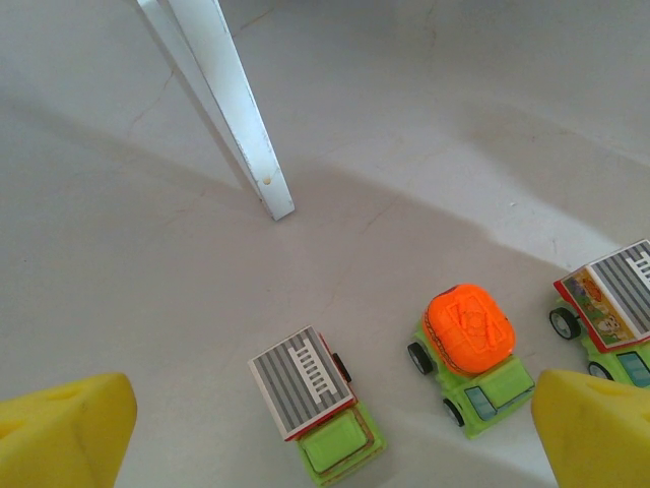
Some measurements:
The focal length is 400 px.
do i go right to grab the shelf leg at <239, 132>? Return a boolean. false
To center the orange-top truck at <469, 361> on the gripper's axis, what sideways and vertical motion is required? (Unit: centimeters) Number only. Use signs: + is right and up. (4.6, -2.0)
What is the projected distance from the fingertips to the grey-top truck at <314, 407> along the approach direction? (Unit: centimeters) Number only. 2.3
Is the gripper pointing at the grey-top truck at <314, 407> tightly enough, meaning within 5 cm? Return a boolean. true
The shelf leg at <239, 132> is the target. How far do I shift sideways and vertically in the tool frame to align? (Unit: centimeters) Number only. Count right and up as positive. (-3.2, 4.7)
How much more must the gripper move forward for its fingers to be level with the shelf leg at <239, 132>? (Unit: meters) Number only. 0.071
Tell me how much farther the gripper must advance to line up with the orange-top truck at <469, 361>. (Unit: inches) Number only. 1.3
